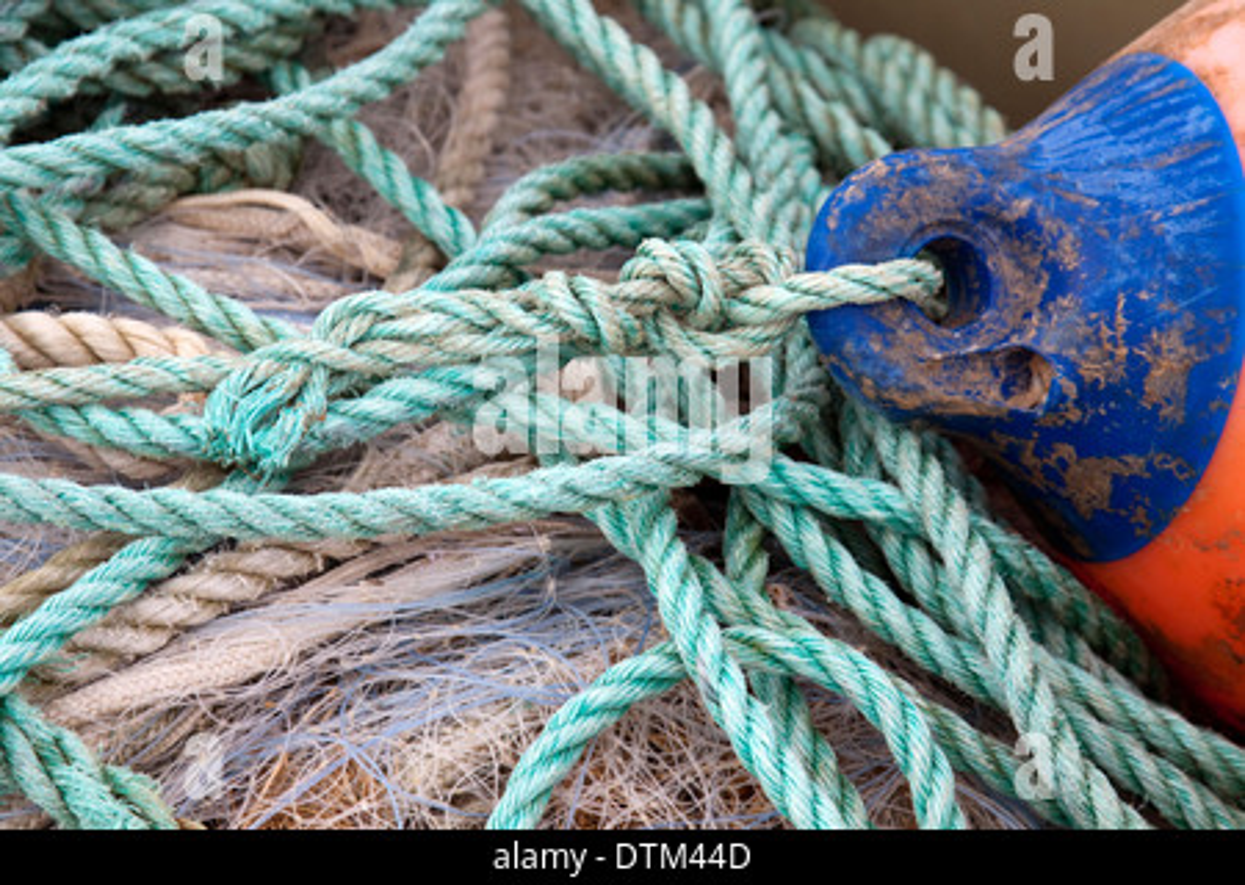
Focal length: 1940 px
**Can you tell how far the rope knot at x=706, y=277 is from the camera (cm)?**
75.5 cm

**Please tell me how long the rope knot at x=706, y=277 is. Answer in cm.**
6.5 cm

